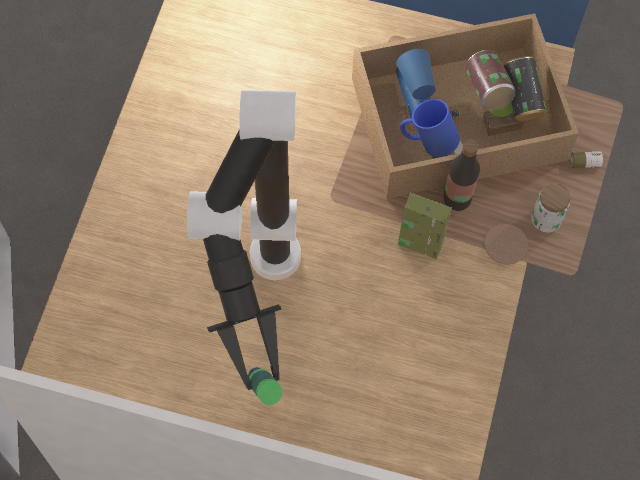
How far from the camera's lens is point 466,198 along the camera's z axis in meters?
2.636

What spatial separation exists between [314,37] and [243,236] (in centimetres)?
50.8

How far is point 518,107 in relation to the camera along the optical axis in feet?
8.690

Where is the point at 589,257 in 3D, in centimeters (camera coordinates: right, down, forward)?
(74.5, 4.8, 354.4)

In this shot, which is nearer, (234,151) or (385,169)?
(234,151)

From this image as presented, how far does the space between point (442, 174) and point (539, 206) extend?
0.211 m

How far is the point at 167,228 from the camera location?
2.660 metres

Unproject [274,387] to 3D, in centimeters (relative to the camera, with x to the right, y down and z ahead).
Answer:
(-7.7, 24.9, 216.3)

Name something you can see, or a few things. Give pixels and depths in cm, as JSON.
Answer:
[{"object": "can", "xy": [490, 80], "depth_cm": 262.2}, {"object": "jar", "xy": [550, 208], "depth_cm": 256.9}]

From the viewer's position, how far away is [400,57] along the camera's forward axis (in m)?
2.674

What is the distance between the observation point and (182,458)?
99.99 inches

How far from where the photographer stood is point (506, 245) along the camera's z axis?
8.694ft

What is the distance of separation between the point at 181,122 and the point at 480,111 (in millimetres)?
647

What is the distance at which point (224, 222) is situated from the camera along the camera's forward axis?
2123mm

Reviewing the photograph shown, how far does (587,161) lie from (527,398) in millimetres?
890

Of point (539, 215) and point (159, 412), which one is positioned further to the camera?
point (539, 215)

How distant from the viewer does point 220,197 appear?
6.913 ft

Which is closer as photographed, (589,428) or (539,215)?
(539,215)
